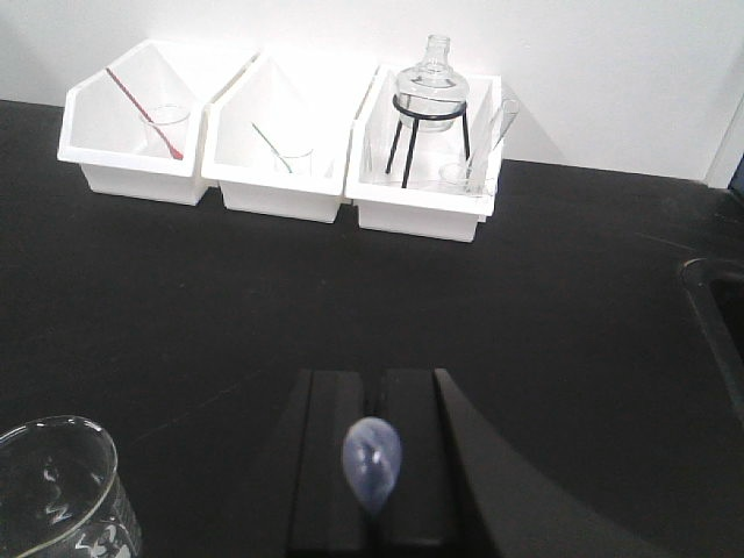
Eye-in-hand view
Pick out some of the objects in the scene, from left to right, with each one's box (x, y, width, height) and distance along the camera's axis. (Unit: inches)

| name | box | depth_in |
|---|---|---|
| clear glass beaker | [0, 416, 142, 142] | 13.2 |
| white plastic bin | [58, 40, 197, 165] | 26.3 |
| clear glass beaker | [140, 105, 49, 54] | 27.3 |
| white plastic bin | [202, 50, 175, 173] | 29.5 |
| white plastic bin | [345, 66, 158, 176] | 23.2 |
| clear glass bottle | [396, 35, 72, 96] | 23.3 |
| clear glass tube | [439, 99, 81, 96] | 26.1 |

